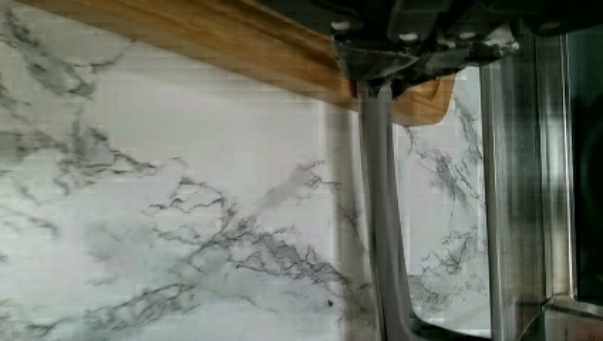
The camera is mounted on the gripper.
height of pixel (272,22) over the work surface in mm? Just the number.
18
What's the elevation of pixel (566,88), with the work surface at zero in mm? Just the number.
51
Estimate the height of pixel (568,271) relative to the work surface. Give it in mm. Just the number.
50
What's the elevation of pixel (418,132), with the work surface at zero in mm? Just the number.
0
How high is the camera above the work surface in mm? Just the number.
181
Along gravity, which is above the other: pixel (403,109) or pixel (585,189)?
pixel (585,189)
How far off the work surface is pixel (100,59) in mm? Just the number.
0
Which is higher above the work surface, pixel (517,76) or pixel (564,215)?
pixel (564,215)
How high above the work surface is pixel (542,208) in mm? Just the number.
35
